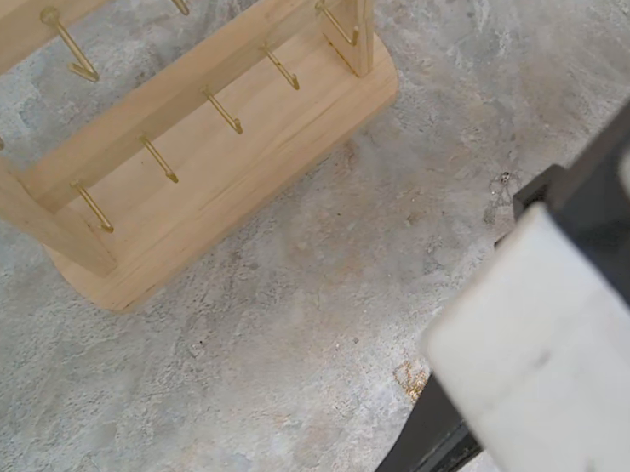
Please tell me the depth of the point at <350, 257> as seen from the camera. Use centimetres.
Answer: 38.2 centimetres
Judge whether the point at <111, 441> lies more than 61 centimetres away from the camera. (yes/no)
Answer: No
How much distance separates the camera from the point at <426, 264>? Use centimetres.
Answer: 37.5 centimetres
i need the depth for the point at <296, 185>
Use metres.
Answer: 0.398 metres
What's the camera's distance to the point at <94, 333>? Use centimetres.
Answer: 38.2 centimetres
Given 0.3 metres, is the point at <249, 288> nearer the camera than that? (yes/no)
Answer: No
